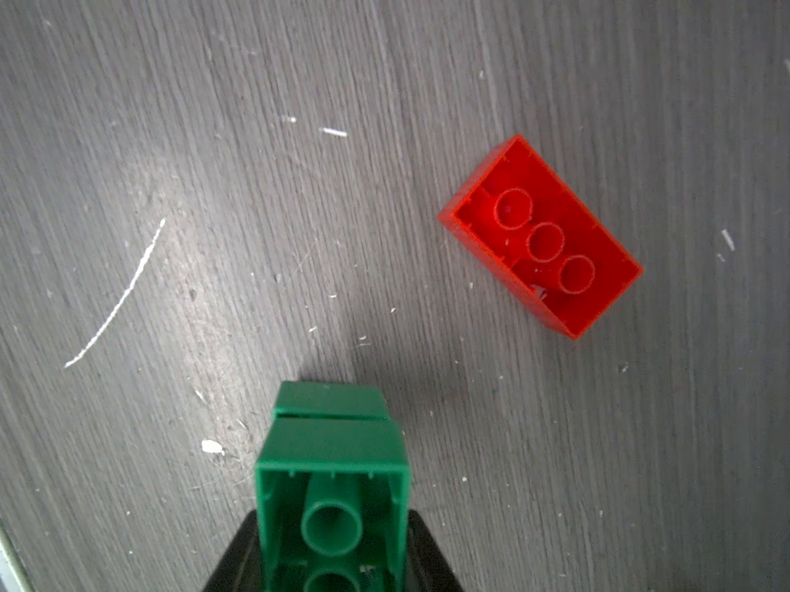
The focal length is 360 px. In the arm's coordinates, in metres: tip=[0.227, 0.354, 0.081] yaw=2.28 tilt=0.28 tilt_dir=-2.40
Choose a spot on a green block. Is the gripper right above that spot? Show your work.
Green block: at (331, 465)
Going straight down, the gripper lands at: (344, 527)
Gap right in the image ≈ -0.003 m
Gap up in the image ≈ 0.027 m
Image right, in the arm's axes = (cos(yaw), sin(yaw)) = (cos(2.28), sin(2.28)) = (-0.651, 0.759)
Image up, in the arm's axes = (-sin(yaw), cos(yaw)) = (-0.759, -0.651)
Move = gap right * image right + gap up * image up = -0.003 * (-0.651, 0.759) + 0.027 * (-0.759, -0.651) = (-0.019, -0.020) m
New position = tip + move = (0.227, 0.354) + (-0.019, -0.020) = (0.208, 0.334) m
Length of the move = sqrt((-0.019)^2 + (-0.020)^2) = 0.028 m
Lined up (within 0.02 m)? 0.028 >= 0.02, so no
